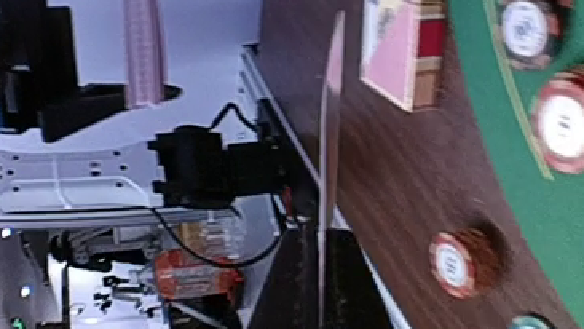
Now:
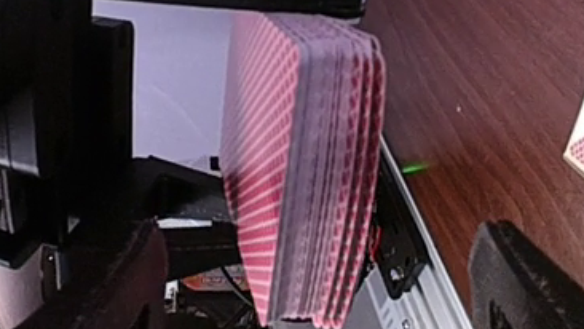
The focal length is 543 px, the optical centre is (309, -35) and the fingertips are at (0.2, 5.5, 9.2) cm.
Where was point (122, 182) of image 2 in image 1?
[73, 92]
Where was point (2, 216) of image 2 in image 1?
[10, 102]
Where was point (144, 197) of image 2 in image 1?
[84, 93]
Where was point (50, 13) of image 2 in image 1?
out of view
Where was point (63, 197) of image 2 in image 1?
[42, 91]
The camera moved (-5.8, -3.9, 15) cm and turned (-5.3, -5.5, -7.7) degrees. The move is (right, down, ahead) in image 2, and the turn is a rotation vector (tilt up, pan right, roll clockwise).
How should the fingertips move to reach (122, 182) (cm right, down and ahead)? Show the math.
In image 1: (73, 92)
Lens distortion: large, but it mostly cancels out here
With the camera's turn undone = (73, 92) rotated by (5.3, 5.5, 7.7) degrees = (125, 9)
Parallax in y = 9 − 182 = -173 px
Pixels from centre = 9 − (-35) = 44 px
Depth = (focal length × move down − pixels from centre × move ahead) / parallax = (543 × (-3.9) − 44 × 15) / (-173) = (-2117.7 − 660) / (-173) = -2777.7 / (-173) = 16.1 cm
Right of the camera ≈ -6.2 cm
Down from the camera ≈ 7.1 cm
Offset = (right, down, depth) − fingertips = (-6.2, 7.1, 16.1) − (0.2, 5.5, 9.2) = (-6.4, 1.6, 6.9) cm
Between the fingers? no
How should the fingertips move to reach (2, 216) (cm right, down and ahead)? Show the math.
In image 1: (10, 102)
Lens distortion: too large to triangulate
Depth ≈ 12.2 cm
Right of the camera ≈ -8.5 cm
Down from the camera ≈ 6.9 cm
Offset = (right, down, depth) − fingertips = (-8.5, 6.9, 12.2) − (0.2, 5.5, 9.2) = (-8.7, 1.4, 3.0) cm
Between the fingers? no
